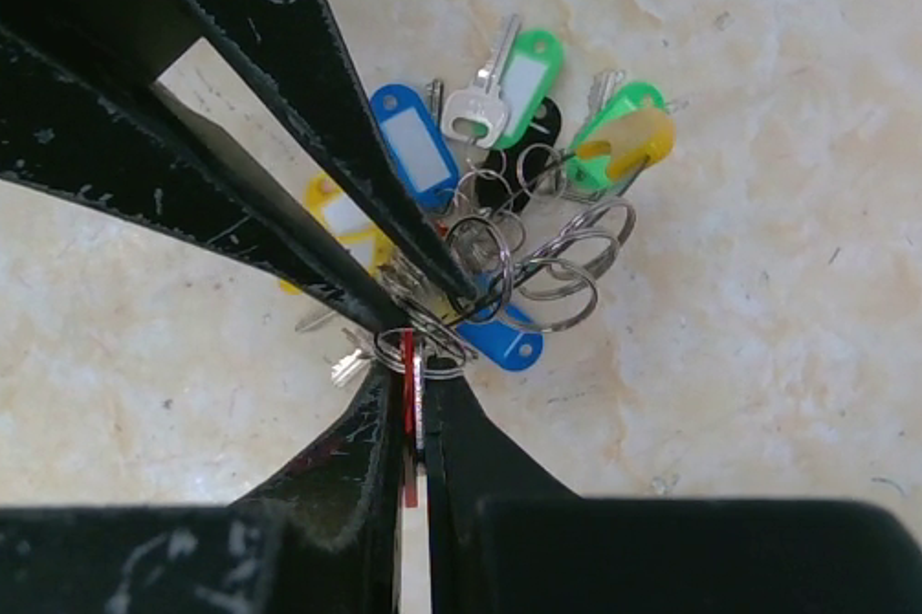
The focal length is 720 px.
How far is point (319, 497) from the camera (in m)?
0.08
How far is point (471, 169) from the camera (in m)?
0.28
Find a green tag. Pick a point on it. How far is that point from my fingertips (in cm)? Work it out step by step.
Where the fingertips would meet: pixel (423, 369), depth ≈ 14.9 cm
Green tag: pixel (537, 54), depth ≈ 27.4 cm
Forward = object depth − fingertip depth = 27.4 − 14.9 = 12.5 cm
Right of the fingertips ≈ 4.1 cm
Down from the fingertips ≈ -10.3 cm
Straight-line distance = √(forward² + right² + down²) = √(12.5² + 4.1² + (-10.3)²) = 16.7 cm
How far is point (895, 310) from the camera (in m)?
0.30
